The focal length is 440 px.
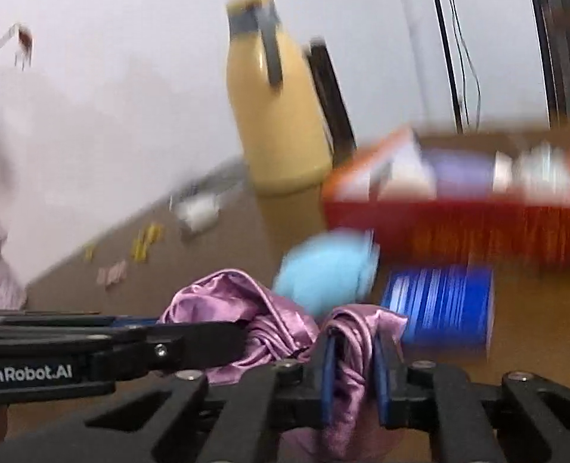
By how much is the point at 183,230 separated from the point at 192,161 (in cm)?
33.9

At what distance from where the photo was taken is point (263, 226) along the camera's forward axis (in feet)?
1.892

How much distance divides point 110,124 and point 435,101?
5.271 feet

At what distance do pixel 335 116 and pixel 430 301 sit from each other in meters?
1.097

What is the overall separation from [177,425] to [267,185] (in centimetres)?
64.7

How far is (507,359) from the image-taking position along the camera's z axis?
241 millimetres

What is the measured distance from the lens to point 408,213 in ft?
1.169

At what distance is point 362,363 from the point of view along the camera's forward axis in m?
0.129

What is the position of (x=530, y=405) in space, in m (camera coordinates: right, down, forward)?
(0.045, 0.033, 0.069)

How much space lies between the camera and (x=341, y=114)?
1.308m

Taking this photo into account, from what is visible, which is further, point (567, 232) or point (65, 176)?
point (65, 176)

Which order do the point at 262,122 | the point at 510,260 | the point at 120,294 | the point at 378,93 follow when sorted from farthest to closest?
1. the point at 378,93
2. the point at 262,122
3. the point at 120,294
4. the point at 510,260

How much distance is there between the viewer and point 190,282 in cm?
48.1

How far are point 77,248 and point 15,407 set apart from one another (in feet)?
1.431

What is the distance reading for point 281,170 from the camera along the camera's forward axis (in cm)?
68.9

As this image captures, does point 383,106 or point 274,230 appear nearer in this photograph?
point 274,230

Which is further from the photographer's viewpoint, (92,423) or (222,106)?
(222,106)

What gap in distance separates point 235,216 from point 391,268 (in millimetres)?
313

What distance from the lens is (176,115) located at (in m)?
0.911

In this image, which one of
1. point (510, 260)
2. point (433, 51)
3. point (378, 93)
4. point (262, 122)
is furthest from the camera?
point (433, 51)

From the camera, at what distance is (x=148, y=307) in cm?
45.6

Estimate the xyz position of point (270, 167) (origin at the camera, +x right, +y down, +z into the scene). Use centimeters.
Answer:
(-2.3, -10.0, 69.3)

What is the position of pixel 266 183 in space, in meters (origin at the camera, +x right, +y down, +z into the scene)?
(-0.030, -0.076, 0.709)
